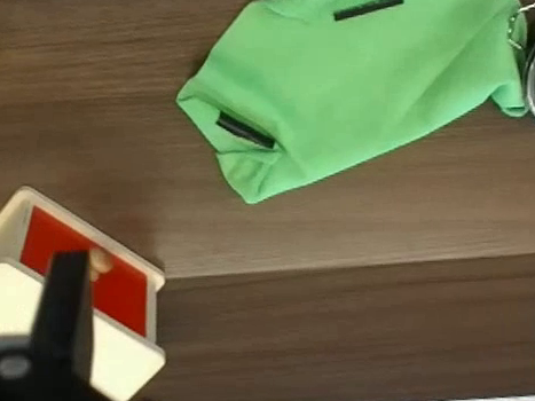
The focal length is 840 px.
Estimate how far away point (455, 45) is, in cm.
60.4
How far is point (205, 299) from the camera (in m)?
0.738
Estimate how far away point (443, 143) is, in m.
0.659
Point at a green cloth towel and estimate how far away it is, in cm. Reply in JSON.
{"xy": [351, 61], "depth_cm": 61.7}
